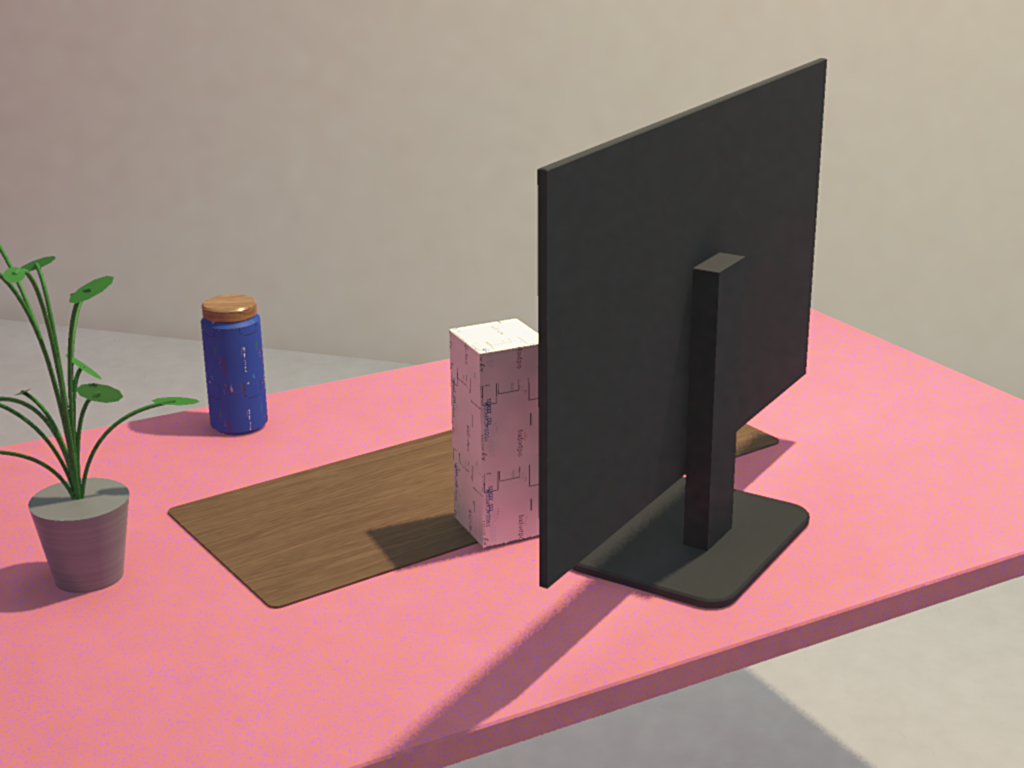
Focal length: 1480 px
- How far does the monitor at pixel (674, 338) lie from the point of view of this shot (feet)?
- 4.2 ft
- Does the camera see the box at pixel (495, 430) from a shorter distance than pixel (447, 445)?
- yep
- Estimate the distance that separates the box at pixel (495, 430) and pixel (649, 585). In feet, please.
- 0.7 ft
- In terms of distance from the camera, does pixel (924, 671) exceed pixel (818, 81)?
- yep
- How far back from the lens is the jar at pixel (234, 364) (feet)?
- 5.3 ft
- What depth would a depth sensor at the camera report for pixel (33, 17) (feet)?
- 13.6 ft
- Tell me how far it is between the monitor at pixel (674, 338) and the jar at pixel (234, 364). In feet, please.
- 1.8 ft
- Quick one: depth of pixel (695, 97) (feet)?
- 11.9 ft
